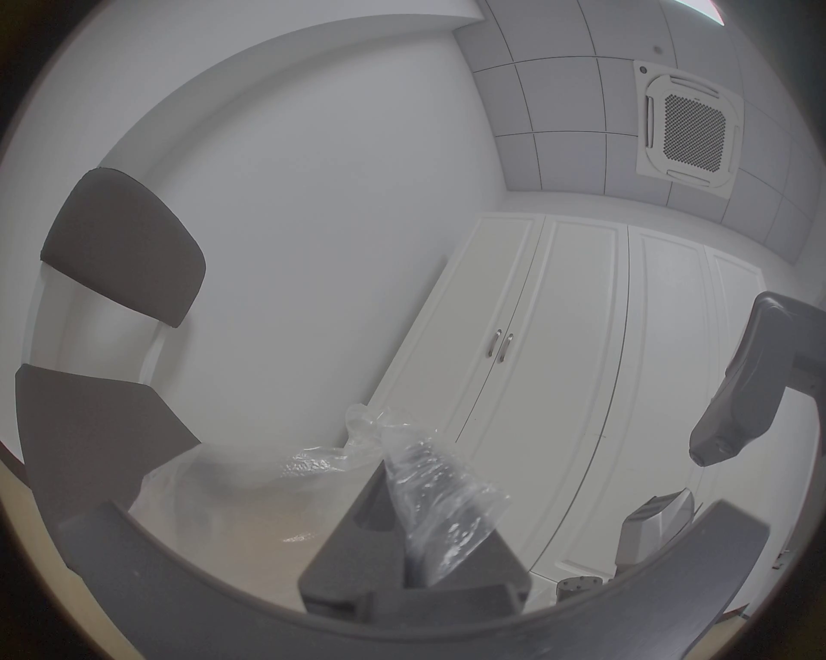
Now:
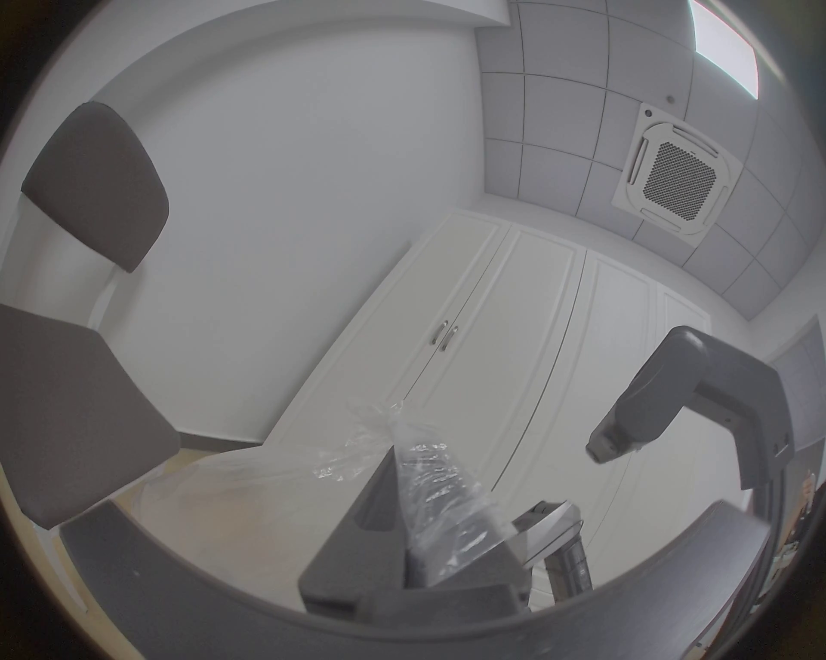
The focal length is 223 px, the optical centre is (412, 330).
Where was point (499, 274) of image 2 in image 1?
[544, 271]
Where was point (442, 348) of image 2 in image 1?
[499, 359]
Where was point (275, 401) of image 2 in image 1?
[336, 433]
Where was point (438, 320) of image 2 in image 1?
[491, 330]
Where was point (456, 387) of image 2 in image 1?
[521, 398]
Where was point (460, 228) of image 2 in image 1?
[494, 231]
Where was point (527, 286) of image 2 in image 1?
[576, 278]
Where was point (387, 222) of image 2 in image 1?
[420, 240]
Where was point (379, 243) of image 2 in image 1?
[416, 263]
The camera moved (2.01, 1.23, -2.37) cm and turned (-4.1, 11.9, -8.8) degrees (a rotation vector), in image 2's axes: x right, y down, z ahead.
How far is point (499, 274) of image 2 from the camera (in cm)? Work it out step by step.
Match in image 1: (544, 271)
Lens distortion: too large to triangulate
Depth by eye ≈ 90.8 cm
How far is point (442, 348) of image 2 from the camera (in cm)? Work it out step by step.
Match in image 1: (499, 359)
Lens distortion: small
Without the rotation = (499, 359) rotated by (4.1, -11.9, 8.8) degrees = (445, 351)
Disparity in x = 445 − 442 = 3 px, too small to triangulate
Depth by eye ≈ 80.7 cm
